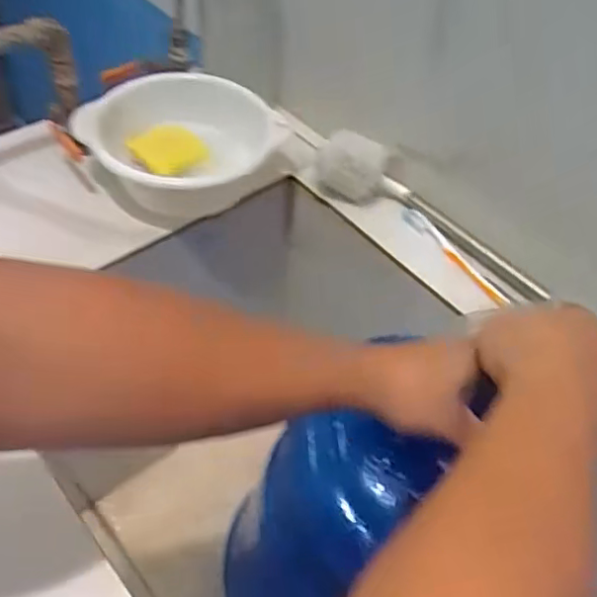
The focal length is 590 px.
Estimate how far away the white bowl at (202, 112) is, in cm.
67.3
